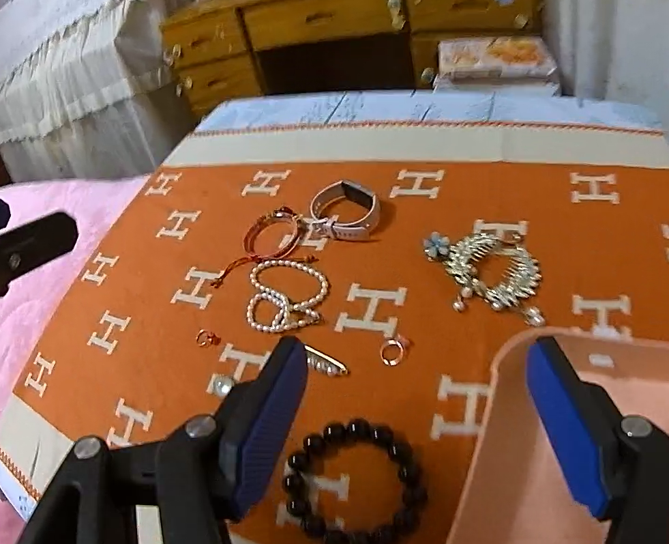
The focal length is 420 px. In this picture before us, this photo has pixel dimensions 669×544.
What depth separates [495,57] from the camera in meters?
0.747

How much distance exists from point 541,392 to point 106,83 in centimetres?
163.6

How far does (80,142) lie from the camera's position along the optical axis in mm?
1511

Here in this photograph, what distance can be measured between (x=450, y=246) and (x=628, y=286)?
14.7 centimetres

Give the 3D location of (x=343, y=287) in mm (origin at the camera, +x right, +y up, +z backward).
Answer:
(7, -13, -339)

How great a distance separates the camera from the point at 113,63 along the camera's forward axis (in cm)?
118.7

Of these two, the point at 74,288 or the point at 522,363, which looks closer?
the point at 522,363

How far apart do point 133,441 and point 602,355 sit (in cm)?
35.1

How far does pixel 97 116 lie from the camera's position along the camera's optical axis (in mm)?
1388

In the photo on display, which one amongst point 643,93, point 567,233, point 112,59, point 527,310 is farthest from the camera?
point 112,59

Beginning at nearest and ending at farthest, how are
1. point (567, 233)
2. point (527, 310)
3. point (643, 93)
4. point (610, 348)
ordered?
point (610, 348)
point (527, 310)
point (567, 233)
point (643, 93)

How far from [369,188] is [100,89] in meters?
1.403

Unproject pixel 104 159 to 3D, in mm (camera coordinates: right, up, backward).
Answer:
(-1007, 441, -1549)

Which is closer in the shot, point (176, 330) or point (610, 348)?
point (610, 348)

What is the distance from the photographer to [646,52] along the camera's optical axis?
1.215 feet

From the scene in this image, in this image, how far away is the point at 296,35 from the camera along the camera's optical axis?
3.474ft

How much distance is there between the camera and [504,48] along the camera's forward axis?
30.19 inches

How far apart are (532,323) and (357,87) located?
1168 millimetres

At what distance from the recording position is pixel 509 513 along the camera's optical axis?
0.195 metres

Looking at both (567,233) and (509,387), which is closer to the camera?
(509,387)

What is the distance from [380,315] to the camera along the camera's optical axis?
12.29 inches

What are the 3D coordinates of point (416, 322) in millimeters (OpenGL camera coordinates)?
(59, -37, -299)

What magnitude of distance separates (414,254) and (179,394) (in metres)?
0.227
